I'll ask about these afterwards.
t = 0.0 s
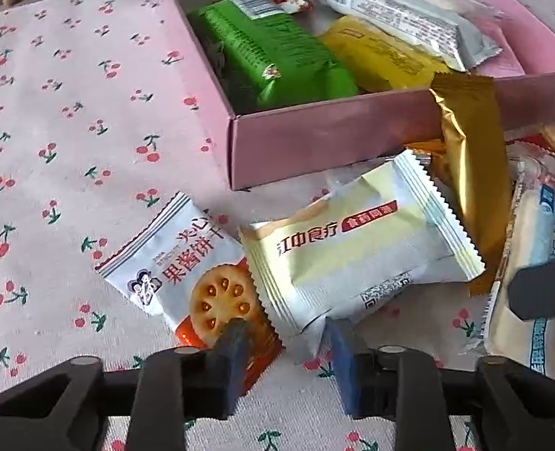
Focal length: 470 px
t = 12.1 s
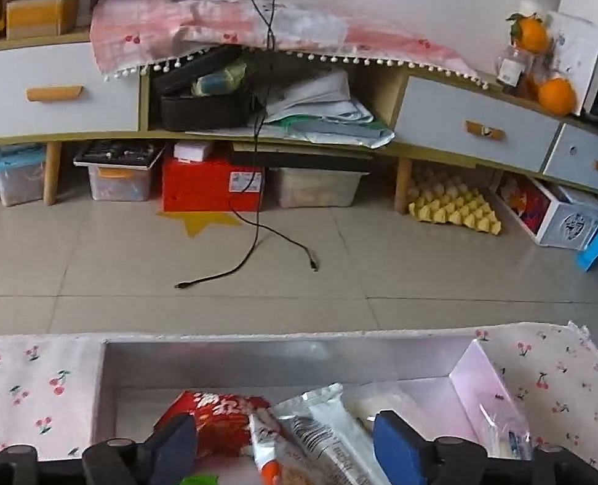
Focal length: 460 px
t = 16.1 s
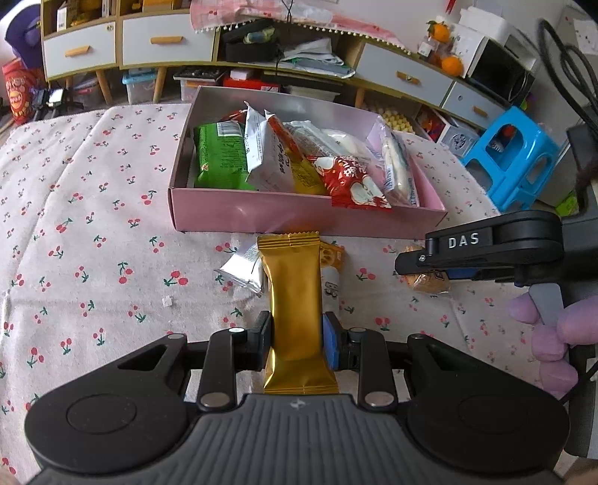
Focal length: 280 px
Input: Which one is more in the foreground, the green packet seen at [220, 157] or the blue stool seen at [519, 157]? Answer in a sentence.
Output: Out of the green packet seen at [220, 157] and the blue stool seen at [519, 157], closest to the camera is the green packet.
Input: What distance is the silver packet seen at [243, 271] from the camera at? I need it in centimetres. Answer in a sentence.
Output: Seen from the camera, the silver packet seen at [243, 271] lies at a depth of 19 cm.
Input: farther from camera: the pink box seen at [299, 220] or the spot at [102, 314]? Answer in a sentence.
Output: Measured from the camera, the farther of the pink box seen at [299, 220] and the spot at [102, 314] is the pink box seen at [299, 220].
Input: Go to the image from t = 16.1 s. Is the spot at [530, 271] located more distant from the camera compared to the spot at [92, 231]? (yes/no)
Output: No
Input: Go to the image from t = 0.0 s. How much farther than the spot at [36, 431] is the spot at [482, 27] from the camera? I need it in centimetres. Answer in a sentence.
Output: The spot at [482, 27] sits deeper in the scene than the spot at [36, 431], by 21 cm.
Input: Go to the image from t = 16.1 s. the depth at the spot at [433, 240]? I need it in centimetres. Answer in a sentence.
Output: The camera is separated from the spot at [433, 240] by 14 cm.
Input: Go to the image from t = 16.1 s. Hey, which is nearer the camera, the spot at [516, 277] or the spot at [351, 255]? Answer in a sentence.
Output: Between the spot at [516, 277] and the spot at [351, 255], the one closer to the camera is the spot at [516, 277].
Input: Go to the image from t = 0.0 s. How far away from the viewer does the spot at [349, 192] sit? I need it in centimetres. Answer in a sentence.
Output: The spot at [349, 192] appears at a camera distance of 19 cm.
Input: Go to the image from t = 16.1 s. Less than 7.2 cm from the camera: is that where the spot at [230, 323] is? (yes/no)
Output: No
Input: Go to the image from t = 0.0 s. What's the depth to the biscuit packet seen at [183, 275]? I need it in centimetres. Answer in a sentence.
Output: The biscuit packet seen at [183, 275] is at a depth of 18 cm.
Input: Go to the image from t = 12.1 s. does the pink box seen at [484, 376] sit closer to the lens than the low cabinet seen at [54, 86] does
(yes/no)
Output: Yes
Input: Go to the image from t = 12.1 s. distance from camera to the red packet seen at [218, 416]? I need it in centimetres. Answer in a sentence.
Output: In camera coordinates, the red packet seen at [218, 416] has a depth of 22 cm.
